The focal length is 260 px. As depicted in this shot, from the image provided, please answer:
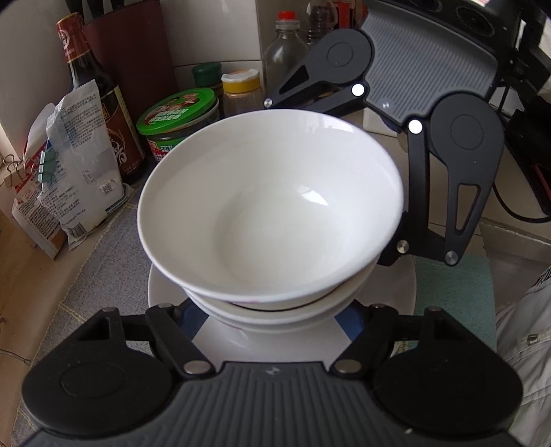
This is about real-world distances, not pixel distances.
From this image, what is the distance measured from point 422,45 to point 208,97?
0.234 m

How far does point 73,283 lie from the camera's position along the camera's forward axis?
0.208 meters

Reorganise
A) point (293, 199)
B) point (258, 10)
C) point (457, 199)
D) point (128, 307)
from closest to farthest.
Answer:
point (457, 199)
point (293, 199)
point (128, 307)
point (258, 10)

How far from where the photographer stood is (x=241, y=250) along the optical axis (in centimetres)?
12.9

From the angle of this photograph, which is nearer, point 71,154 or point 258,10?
point 71,154

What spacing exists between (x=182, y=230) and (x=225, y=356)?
0.299 ft

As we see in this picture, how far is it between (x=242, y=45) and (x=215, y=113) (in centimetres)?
11.3

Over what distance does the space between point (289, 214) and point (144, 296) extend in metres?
0.150

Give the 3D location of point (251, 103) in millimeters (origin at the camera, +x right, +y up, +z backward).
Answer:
(-26, 155, -288)

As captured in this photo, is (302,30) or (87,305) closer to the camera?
(87,305)

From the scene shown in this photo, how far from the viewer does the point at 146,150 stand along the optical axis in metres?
0.304

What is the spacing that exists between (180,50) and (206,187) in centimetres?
30.8

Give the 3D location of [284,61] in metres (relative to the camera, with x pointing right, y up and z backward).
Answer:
(0.014, 0.203, -0.261)

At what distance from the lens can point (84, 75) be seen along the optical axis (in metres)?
0.183

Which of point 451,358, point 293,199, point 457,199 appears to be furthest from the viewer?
point 293,199

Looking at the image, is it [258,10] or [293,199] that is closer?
[293,199]

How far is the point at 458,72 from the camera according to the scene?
3.20 inches

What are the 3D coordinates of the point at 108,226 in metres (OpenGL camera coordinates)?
(-0.187, 0.005, -0.251)

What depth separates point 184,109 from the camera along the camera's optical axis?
250 mm

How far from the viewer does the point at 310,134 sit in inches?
5.05

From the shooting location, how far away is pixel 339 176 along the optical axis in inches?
5.00

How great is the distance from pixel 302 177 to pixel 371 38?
3.68 inches

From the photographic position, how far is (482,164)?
8.6cm
